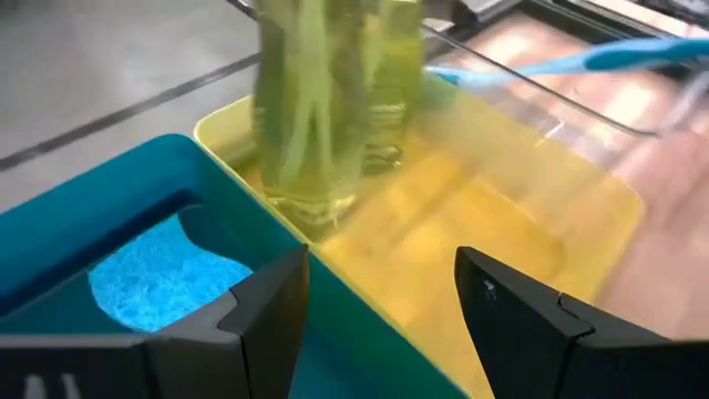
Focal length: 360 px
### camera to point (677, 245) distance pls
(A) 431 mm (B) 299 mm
B

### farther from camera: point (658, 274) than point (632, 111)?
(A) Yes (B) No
B

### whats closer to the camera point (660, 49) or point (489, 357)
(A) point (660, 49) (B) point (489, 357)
B

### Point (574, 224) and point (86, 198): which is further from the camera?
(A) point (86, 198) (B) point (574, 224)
B

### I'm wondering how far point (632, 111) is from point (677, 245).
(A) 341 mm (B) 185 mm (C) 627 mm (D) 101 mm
B

